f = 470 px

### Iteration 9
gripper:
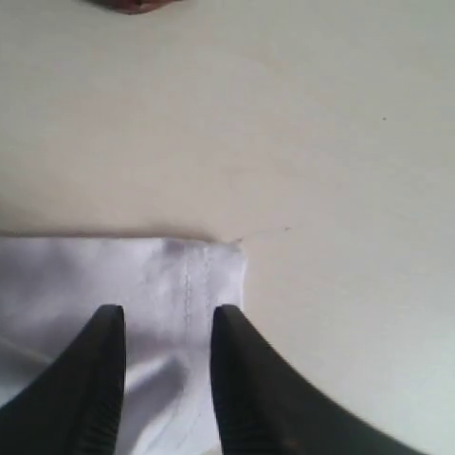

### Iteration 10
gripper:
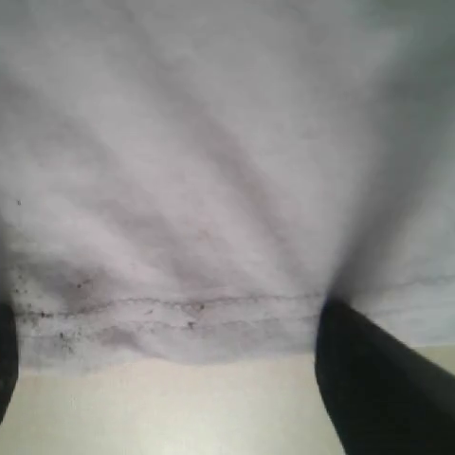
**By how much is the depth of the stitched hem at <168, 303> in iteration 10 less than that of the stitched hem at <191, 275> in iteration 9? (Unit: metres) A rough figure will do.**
0.03 meters

